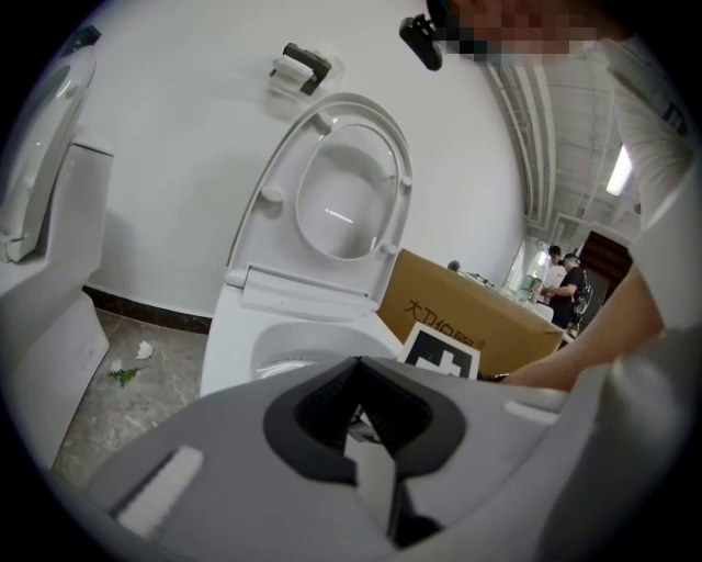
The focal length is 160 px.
Question: From where this photo was taken, how far away is the white toilet bowl at pixel (287,350)? Measure in m.
Answer: about 0.295 m

Question: Estimate the distance from the camera to the spot at (360,145). Measure in m.
Answer: about 0.364 m

Question: Please report how much more distance separates the camera from the brown cardboard box at pixel (472,313) than from the spot at (237,368). Measure in m.
Answer: about 0.381 m

